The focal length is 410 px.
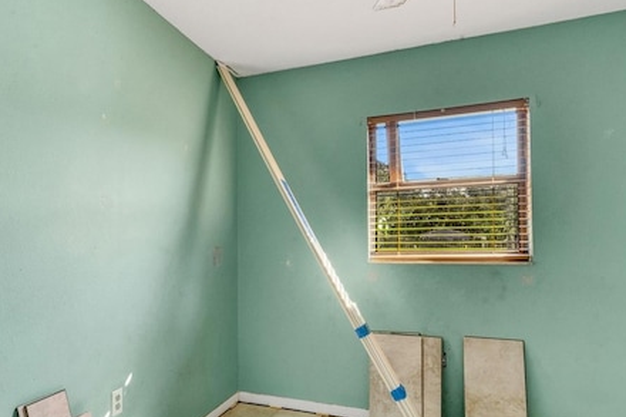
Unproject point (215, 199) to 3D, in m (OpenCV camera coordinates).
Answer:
(-0.68, -0.06, 2.80)

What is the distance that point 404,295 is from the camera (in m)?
2.77

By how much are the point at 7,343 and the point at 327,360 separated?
2.03 m

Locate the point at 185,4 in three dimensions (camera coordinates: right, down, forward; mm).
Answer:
(-688, -1078, 2214)

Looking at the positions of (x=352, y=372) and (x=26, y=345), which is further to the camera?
(x=352, y=372)

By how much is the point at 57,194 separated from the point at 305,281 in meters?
1.77

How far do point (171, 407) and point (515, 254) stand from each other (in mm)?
2231

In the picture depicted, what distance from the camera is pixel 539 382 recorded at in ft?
8.36

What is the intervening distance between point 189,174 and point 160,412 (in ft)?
4.55

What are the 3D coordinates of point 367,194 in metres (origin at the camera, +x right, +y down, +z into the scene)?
(0.35, -0.09, 2.87)

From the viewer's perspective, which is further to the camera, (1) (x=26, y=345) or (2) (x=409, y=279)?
(2) (x=409, y=279)

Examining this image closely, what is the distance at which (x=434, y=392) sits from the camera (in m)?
2.60

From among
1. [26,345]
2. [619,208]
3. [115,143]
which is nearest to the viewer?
[26,345]

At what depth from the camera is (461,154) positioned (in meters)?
2.79

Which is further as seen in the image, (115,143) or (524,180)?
(524,180)

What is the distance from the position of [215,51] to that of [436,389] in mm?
2576

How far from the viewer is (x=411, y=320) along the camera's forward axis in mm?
2749

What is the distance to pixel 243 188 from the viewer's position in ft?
10.2

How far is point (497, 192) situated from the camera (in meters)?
2.72

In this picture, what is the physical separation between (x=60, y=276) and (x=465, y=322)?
230 centimetres

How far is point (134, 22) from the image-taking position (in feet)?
6.78

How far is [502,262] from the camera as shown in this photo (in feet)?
8.68

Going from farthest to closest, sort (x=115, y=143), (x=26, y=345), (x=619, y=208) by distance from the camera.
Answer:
(x=619, y=208), (x=115, y=143), (x=26, y=345)
